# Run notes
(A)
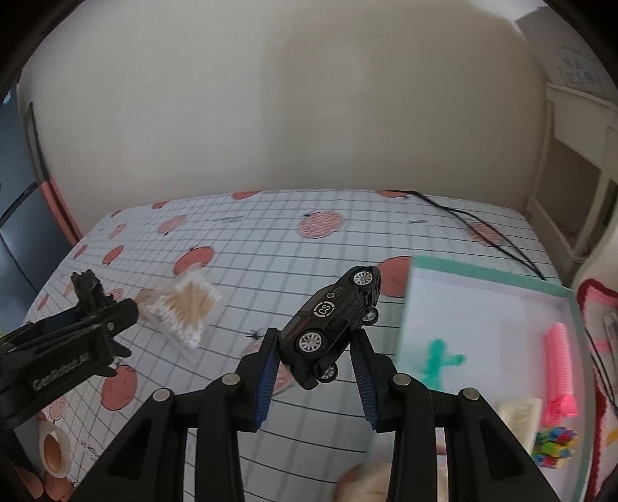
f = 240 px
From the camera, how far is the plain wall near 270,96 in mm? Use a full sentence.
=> The distance from the camera to the plain wall near 270,96 is 384 mm.
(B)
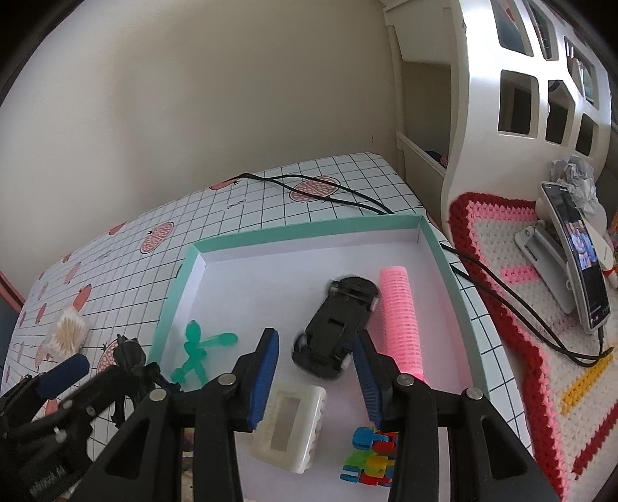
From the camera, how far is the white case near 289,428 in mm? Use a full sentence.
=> The distance from the camera to the white case near 289,428 is 108 mm.
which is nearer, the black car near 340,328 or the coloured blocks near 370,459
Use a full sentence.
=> Of the black car near 340,328 and the coloured blocks near 370,459, the one in front from the camera's view is the coloured blocks.
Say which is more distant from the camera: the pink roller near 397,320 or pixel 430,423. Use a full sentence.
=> From the camera's viewpoint, the farther of the pink roller near 397,320 and pixel 430,423 is the pink roller near 397,320.
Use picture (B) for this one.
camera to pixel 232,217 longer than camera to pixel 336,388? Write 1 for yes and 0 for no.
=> 1
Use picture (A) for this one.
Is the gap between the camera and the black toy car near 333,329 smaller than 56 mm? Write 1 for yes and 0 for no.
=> 0
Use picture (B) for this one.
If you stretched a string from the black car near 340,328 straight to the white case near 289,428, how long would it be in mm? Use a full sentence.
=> The vector from the black car near 340,328 to the white case near 289,428 has a length of 67 mm.
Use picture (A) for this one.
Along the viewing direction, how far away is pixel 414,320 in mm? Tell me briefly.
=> The distance between the lens and pixel 414,320 is 210 mm.
